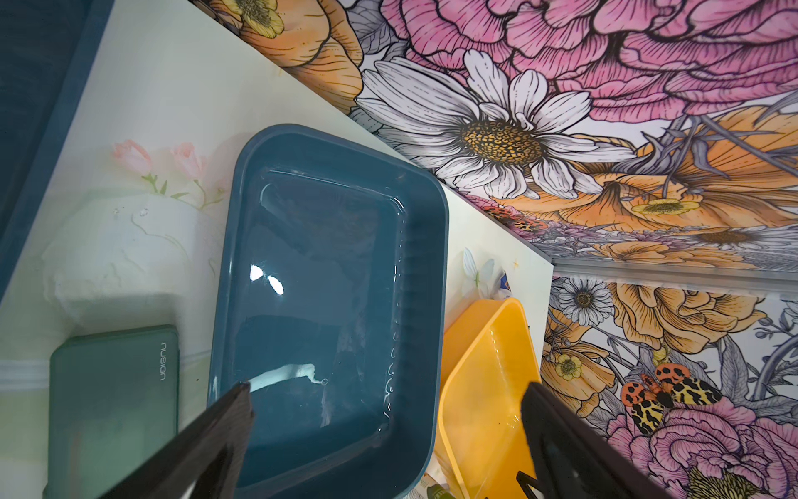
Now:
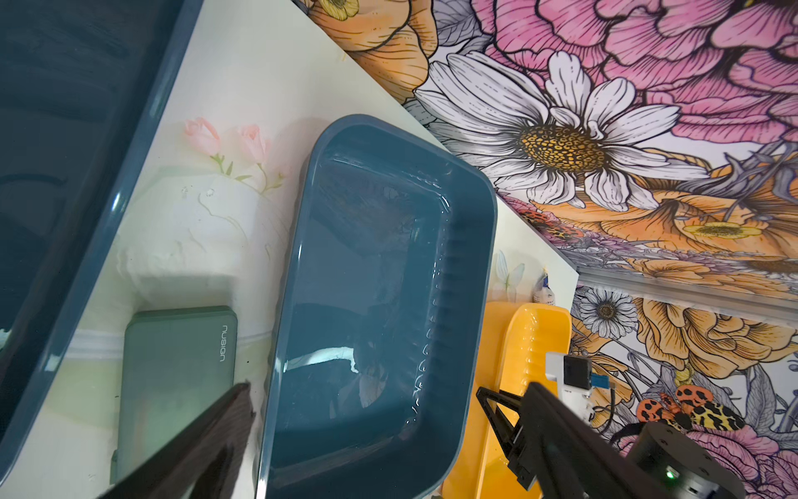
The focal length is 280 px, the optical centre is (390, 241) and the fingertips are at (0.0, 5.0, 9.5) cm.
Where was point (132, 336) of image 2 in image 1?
[58, 362]
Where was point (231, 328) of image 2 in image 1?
[171, 346]
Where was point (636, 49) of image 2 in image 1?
[534, 41]
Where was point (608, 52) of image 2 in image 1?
[512, 47]
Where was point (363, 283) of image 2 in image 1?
[319, 291]
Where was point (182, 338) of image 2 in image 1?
[116, 360]
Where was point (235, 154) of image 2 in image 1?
[169, 172]
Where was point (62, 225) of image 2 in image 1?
out of view
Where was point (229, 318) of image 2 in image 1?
[168, 335]
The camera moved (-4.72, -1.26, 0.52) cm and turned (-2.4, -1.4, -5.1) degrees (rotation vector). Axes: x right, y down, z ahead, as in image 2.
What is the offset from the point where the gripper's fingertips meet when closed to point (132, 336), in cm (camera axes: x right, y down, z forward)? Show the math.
Match in image 1: (58, 362)
Lens distortion: small
With the camera's turn undone = (58, 362) rotated by (2.4, 1.4, 5.1) degrees = (70, 317)
Disparity in x = 70 - 132 = -62 px
Pixels from centre = 70 - 390 = -320 px
Depth = (focal length · move right - pixels from centre · move ahead) / disparity = (280 · (-4.72) - (-320) · 0.52) / (-62) = (-1321.6 - (-166.4)) / (-62) = -1155.2 / (-62) = 18.6 cm
Right of the camera ≈ -17.2 cm
Down from the camera ≈ 5.9 cm
From the fingertips = (right, down, depth) - fingertips = (-17.2, 5.9, 18.6) - (0.0, 5.0, 9.5) = (-17.2, 0.9, 9.1) cm
Between the fingers? no
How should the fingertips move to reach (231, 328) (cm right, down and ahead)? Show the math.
Match in image 1: (171, 346)
Lens distortion: small
With the camera's turn undone = (171, 346) rotated by (2.4, 1.4, 5.1) degrees = (177, 312)
Disparity in x = 177 - 231 = -54 px
Pixels from centre = 177 - 390 = -213 px
Depth = (focal length · move right - pixels from centre · move ahead) / disparity = (280 · (-4.72) - (-213) · 0.52) / (-54) = (-1321.6 - (-110.76)) / (-54) = -1210.84 / (-54) = 22.4 cm
Right of the camera ≈ -12.7 cm
Down from the camera ≈ 6.5 cm
From the fingertips = (right, down, depth) - fingertips = (-12.7, 6.5, 22.4) - (0.0, 5.0, 9.5) = (-12.7, 1.5, 12.9) cm
Between the fingers? no
